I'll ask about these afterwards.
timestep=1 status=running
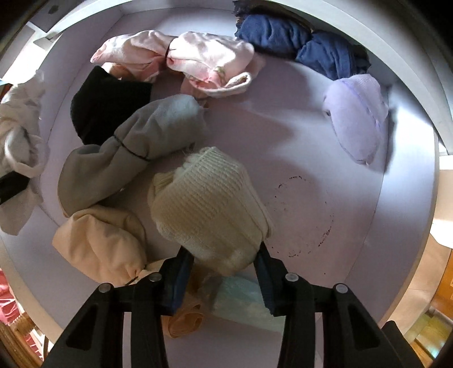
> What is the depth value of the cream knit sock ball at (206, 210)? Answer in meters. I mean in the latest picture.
0.082
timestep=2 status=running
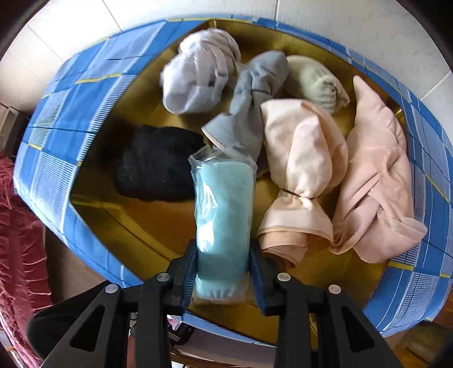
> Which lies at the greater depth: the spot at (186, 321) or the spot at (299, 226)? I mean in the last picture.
spot at (186, 321)
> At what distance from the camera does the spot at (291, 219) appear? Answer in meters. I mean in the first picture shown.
0.134
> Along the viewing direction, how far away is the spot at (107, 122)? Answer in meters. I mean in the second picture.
0.139
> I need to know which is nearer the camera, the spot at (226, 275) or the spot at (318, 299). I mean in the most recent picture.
spot at (318, 299)
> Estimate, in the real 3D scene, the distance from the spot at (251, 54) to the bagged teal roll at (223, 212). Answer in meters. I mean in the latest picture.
0.230
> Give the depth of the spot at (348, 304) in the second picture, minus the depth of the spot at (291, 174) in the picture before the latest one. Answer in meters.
-0.087
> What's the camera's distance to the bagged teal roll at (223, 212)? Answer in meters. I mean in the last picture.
0.092
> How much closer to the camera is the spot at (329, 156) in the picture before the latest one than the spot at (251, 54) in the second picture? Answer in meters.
0.049
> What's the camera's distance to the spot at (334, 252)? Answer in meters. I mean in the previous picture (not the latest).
0.129
